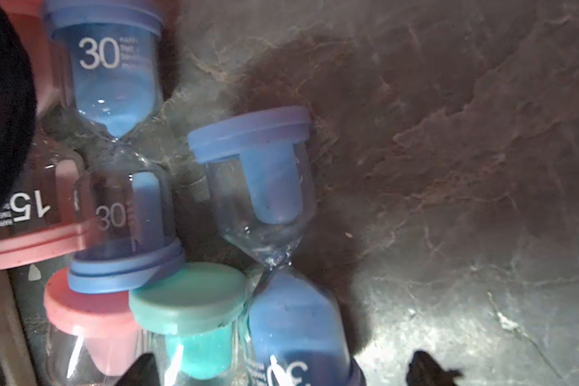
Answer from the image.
- Which way could the blue hourglass at column 286, row 303 slide in the image and risk hitting the teal hourglass at column 196, row 337, right or left?
(a) right
(b) left
- b
- Taking error as where the robot ended minus where it should be, in image x increasing rightward: if it should be at the teal hourglass at column 196, row 337 but ended at the blue hourglass at column 286, row 303, is the error negative or positive?
(a) positive
(b) negative
- a
